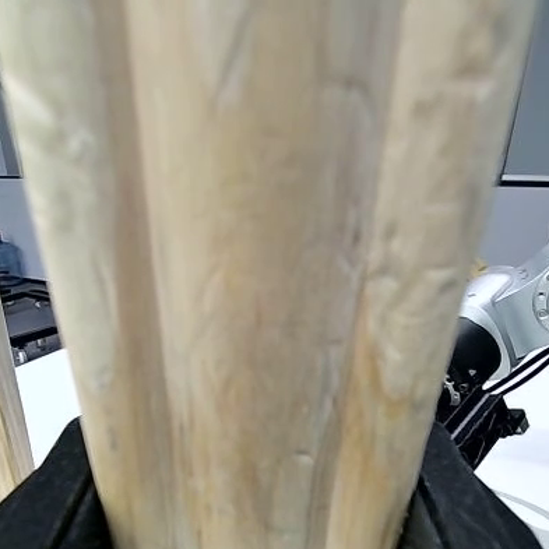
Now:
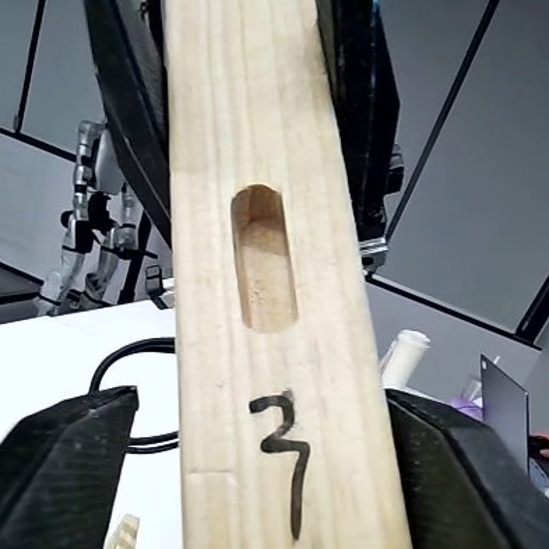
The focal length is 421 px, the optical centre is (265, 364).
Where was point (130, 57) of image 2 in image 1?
moved
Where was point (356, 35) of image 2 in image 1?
moved
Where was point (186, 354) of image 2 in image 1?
moved
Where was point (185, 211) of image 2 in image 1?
moved
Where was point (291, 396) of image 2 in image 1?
moved
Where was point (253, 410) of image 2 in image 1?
moved
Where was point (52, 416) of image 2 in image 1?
on the gripper
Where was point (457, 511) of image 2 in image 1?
on the gripper
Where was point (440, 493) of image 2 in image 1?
on the gripper
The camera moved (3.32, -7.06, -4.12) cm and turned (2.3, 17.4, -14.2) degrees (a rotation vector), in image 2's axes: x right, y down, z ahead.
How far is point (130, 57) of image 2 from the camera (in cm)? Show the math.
In image 1: it moved, so can't triangulate
Depth ≈ 9.3 cm
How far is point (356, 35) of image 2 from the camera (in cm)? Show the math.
In image 1: it moved, so can't triangulate
Depth ≈ 9.7 cm
